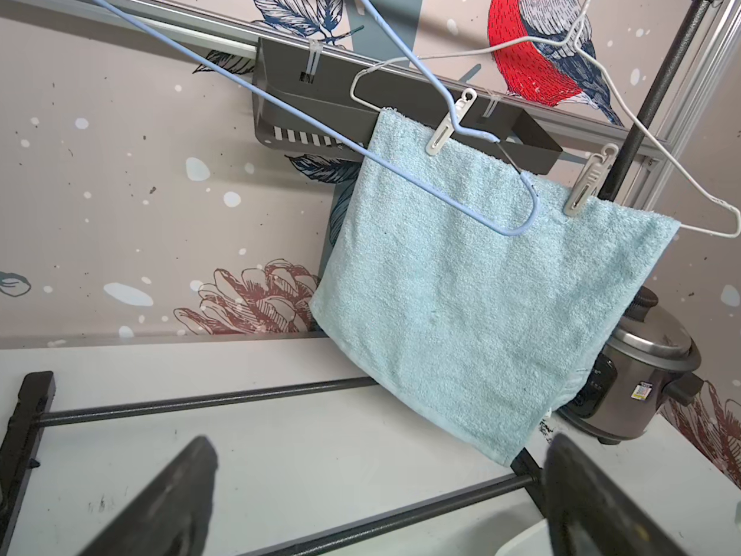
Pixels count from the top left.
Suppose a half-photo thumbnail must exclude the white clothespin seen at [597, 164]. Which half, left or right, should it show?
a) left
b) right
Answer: a)
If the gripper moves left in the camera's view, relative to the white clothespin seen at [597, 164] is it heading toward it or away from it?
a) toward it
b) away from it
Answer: b)
